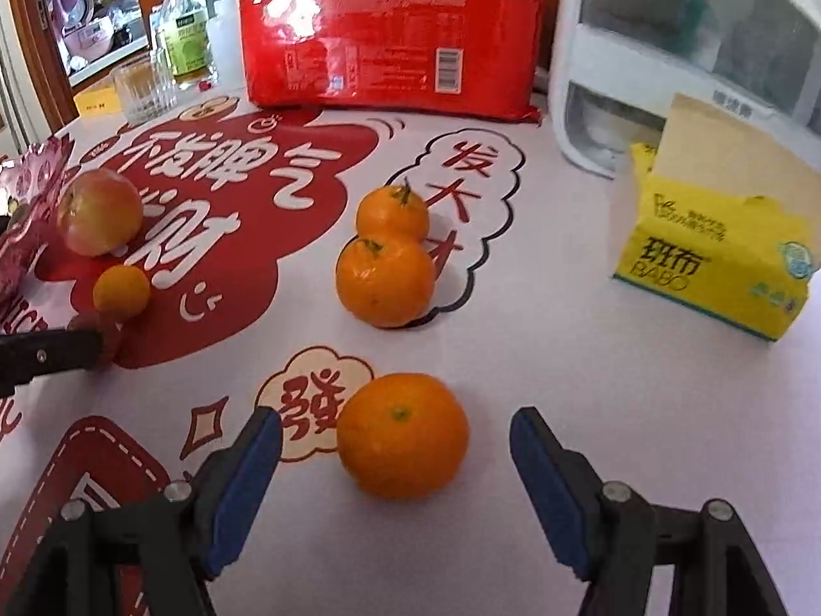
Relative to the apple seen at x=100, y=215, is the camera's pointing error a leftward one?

no

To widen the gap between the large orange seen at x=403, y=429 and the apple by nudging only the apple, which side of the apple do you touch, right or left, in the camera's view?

right

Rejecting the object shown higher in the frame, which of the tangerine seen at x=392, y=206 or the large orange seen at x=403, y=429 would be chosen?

the large orange

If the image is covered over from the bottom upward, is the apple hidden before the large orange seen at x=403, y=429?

no

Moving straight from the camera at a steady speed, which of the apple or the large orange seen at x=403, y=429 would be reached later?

the apple

